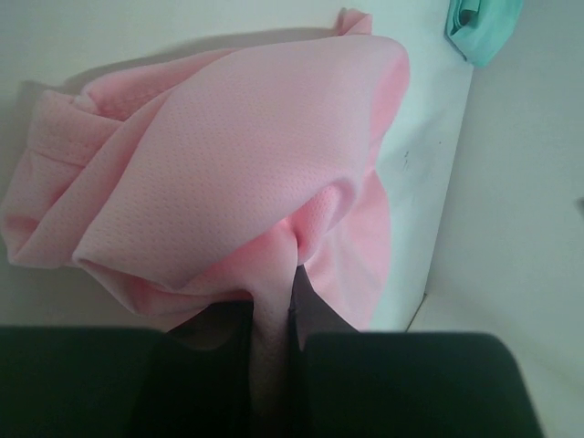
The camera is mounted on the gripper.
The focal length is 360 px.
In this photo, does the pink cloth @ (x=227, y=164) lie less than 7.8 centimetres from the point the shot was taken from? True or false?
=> false
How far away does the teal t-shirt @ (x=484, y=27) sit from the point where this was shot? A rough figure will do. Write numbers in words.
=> forty centimetres
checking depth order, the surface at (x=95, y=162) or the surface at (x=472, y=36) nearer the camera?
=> the surface at (x=95, y=162)
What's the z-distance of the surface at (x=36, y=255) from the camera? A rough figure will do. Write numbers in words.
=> nine centimetres
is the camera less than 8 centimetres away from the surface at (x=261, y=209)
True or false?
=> false
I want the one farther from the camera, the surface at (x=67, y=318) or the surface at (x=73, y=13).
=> the surface at (x=67, y=318)
